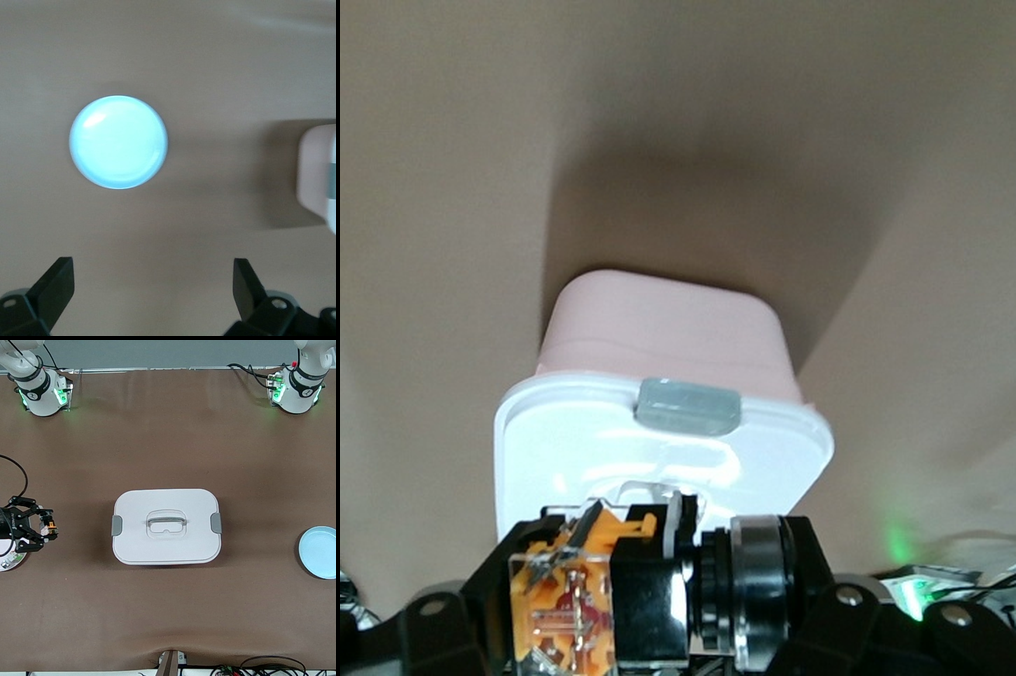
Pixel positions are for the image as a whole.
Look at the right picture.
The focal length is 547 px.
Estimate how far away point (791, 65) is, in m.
0.33
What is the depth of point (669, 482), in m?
0.41
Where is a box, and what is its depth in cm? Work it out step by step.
Location: (664, 409)
Opposite edges: (499, 406), (799, 395)
Span in the image = sqrt((799 - 499)^2 + (406 - 395)^2) = 300 px
Actual span: about 20.0 cm
Depth = focal length * actual span / span in the image = 547 * 20.0 / 300 = 36.5 cm
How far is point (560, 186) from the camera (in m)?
0.40
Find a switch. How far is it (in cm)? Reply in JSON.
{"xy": [611, 577], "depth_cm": 12.0}
